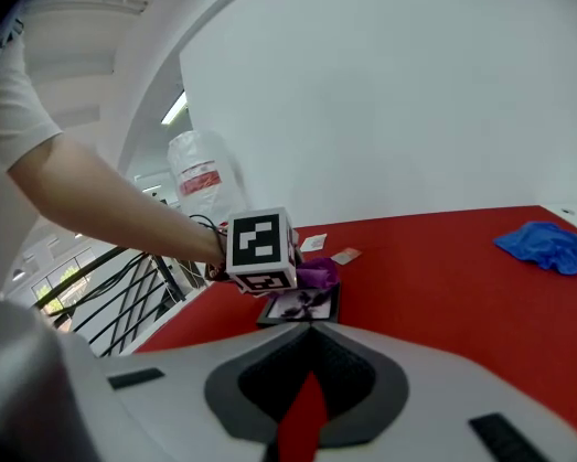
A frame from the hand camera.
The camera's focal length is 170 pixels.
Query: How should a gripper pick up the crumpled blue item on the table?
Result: Pinch a raised fold gently and lift it straight up.
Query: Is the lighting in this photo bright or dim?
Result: Bright indoor lighting
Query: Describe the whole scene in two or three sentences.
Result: A person's arm reaches in from the left over a red tabletop, with a black and white marker cube at the wrist and something purple near the hand. A crumpled blue cloth lies on the right side of the table, and a dark-framed item sits near the middle. Behind the table are a large plain white panel, a black railing and a tall object wrapped in plastic.
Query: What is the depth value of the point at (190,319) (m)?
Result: 0.376 metres
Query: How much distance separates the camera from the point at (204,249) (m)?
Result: 0.191 metres
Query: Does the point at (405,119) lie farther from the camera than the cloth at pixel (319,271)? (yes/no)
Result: Yes
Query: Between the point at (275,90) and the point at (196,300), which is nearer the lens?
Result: The point at (196,300)
